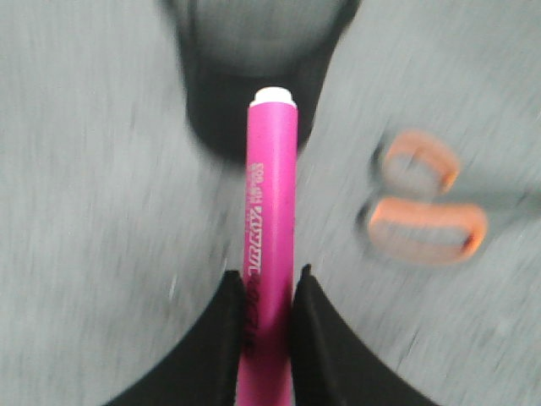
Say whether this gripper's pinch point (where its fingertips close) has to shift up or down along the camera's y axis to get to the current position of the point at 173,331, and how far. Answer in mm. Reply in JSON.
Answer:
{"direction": "down", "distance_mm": 40}

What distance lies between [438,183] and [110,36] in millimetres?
229

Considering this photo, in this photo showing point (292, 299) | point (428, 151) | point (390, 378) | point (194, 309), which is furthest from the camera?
point (428, 151)

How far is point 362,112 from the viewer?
268 millimetres

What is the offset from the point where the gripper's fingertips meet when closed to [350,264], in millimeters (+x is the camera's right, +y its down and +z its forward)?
(44, 10, 113)

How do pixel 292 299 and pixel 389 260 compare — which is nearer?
pixel 292 299

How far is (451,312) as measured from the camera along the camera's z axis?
8.74 inches

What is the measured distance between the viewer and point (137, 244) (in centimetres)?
22.8

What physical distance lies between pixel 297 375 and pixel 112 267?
0.15 meters

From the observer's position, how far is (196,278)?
0.22 metres

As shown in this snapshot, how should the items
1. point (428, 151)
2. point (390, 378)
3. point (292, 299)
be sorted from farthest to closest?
point (428, 151) → point (292, 299) → point (390, 378)

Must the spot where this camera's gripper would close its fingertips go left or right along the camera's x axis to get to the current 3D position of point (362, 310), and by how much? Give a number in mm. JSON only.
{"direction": "right", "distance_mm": 48}

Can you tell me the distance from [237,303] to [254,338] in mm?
13

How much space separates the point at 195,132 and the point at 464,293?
0.580 ft

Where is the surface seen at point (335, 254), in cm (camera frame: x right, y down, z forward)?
(3.6, 3.8, 23.1)

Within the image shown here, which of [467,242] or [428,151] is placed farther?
[428,151]

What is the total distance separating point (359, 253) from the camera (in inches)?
9.11

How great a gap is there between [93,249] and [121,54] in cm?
12.9

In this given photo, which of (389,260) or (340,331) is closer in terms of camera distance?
(340,331)

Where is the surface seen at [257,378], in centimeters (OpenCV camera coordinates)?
(-0.3, 4.6, 10.0)

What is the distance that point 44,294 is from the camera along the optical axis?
0.21 meters

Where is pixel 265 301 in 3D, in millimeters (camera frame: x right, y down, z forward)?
(-1, 28, 102)

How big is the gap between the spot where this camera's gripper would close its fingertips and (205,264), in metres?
0.12

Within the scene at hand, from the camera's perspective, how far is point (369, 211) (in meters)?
0.24

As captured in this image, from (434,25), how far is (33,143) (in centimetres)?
27.5

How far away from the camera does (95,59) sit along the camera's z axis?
0.889ft

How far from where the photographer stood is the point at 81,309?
214 millimetres
